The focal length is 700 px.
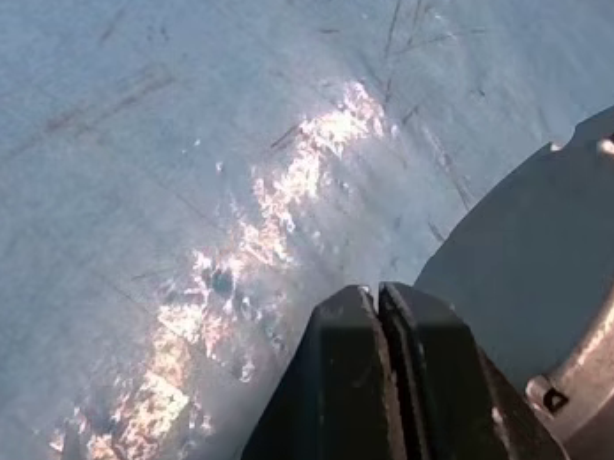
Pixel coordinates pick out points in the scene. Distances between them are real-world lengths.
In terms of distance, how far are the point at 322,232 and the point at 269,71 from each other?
0.06 metres

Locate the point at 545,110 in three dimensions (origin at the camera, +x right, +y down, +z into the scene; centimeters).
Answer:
(10.9, -5.5, 31.6)

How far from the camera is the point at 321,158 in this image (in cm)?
22.5

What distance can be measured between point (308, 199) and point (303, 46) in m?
0.07

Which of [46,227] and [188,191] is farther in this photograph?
[188,191]

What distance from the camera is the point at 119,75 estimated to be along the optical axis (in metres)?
0.20

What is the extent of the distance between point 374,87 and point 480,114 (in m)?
0.06

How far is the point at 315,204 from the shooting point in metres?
0.21

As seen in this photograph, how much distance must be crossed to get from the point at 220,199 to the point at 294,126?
4.4 cm

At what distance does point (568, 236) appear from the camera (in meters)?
0.11

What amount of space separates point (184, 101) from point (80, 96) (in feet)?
0.10

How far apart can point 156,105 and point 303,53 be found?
0.07 m

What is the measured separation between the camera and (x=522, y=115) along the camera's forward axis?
0.995 ft

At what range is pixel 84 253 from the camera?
0.17 meters

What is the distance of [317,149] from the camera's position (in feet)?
0.74

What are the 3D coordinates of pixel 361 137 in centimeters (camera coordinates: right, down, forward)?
(1.9, -3.2, 24.1)

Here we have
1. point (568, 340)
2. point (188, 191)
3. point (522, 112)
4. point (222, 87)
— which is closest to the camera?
point (568, 340)

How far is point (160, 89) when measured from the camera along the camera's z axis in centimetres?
20.5

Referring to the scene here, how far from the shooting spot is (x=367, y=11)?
11.06 inches

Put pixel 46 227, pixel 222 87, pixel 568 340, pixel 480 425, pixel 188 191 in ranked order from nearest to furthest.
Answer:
pixel 480 425 → pixel 568 340 → pixel 46 227 → pixel 188 191 → pixel 222 87

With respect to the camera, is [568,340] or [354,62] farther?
[354,62]

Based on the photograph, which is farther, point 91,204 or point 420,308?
point 91,204

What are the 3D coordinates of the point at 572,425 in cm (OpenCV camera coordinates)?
(3.4, 2.6, 8.9)
